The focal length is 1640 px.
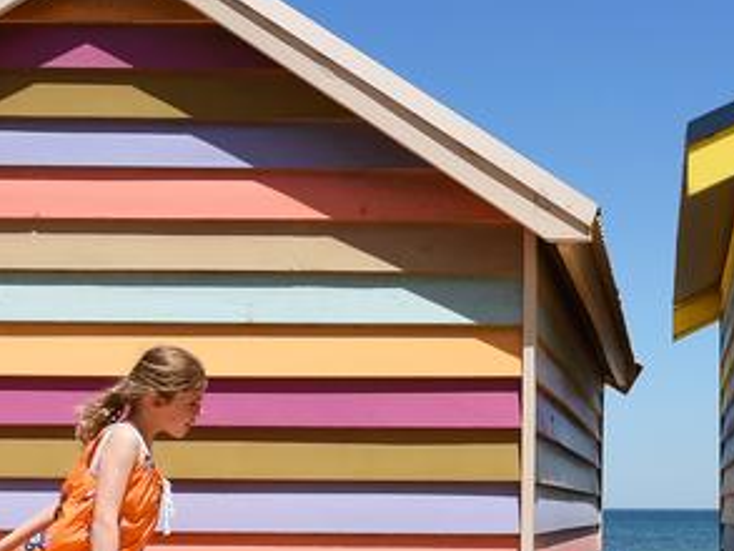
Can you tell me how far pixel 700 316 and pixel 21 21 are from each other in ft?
19.6

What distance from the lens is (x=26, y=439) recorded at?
21.2 ft

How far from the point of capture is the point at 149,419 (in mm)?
5433

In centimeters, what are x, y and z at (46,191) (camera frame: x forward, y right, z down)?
(655, -124, -32)

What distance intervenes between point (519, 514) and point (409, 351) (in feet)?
2.44

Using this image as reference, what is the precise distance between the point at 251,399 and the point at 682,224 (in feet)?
9.37

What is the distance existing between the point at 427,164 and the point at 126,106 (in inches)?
47.6

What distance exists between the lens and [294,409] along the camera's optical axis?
6278mm

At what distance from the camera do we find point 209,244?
253 inches

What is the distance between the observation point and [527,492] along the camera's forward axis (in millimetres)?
6105

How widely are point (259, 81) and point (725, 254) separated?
3.99 m

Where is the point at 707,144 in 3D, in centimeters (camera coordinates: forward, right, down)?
(632, 132, -51)

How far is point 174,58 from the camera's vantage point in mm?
6557

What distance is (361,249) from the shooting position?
6.32 meters

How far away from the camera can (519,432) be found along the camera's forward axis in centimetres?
618

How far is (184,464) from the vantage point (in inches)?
248

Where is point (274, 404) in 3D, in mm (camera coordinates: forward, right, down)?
(6293, -350, 491)

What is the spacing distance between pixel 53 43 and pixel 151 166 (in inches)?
25.2
